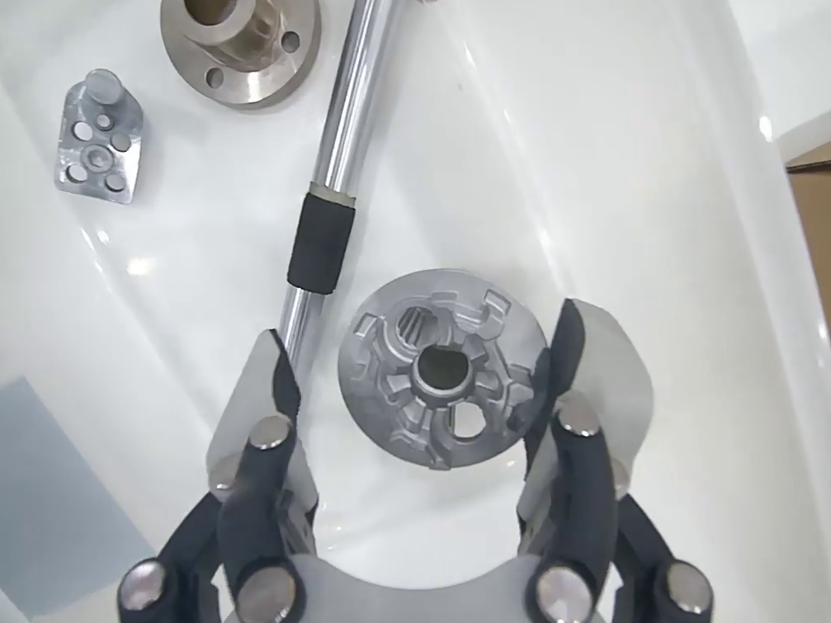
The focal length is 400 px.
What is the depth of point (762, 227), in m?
0.15
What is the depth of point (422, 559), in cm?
19.7
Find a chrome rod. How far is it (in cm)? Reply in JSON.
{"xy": [347, 112], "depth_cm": 13.3}
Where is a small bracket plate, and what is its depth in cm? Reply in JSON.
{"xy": [101, 137], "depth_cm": 14.7}
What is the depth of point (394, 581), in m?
0.20
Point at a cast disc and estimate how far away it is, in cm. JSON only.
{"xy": [442, 379], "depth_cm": 12.1}
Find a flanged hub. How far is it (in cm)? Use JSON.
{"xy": [240, 8], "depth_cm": 12.0}
